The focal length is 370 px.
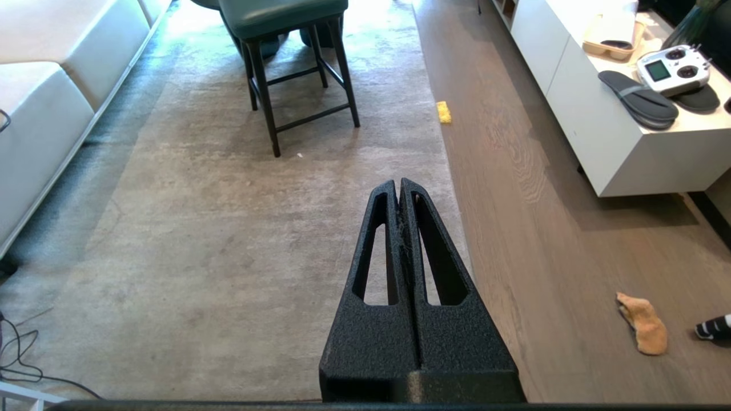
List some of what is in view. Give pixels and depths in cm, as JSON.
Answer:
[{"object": "cloth", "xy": [643, 323], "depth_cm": 110.7}]

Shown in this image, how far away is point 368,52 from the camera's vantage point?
214.3 cm

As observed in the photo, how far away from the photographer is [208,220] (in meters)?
1.464

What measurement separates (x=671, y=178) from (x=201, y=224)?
67.57 inches

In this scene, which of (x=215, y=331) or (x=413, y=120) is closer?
(x=215, y=331)

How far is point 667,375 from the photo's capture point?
1049mm

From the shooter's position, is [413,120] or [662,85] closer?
[662,85]

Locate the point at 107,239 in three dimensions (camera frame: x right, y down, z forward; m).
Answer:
(-1.001, 0.099, 1.428)

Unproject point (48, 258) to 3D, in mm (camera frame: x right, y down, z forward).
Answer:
(-1191, 169, 1384)

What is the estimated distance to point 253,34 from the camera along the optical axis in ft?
3.975

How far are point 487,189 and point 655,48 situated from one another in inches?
30.58

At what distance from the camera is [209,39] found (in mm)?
2313

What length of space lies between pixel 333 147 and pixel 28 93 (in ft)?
3.776

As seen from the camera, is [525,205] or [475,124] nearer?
[525,205]

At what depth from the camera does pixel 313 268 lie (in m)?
1.314

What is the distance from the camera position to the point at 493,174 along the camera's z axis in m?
1.545

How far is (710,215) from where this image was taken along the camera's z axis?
1351mm

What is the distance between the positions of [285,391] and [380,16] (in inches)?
88.99
